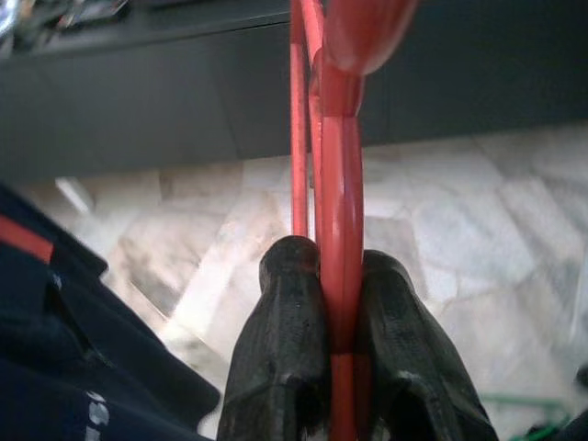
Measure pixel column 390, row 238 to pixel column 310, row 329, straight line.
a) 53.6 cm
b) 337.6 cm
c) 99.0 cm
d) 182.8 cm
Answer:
c)
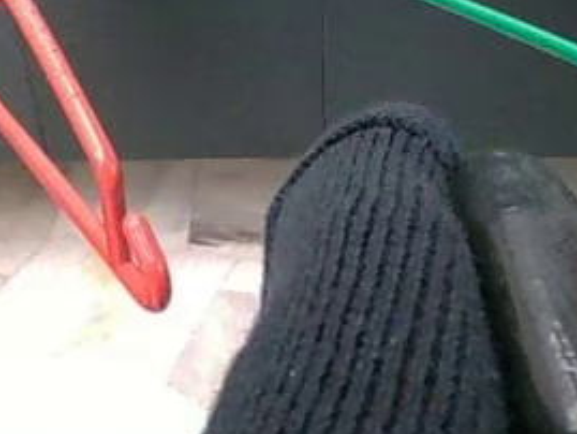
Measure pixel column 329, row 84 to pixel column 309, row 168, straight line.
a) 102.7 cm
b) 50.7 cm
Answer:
a)
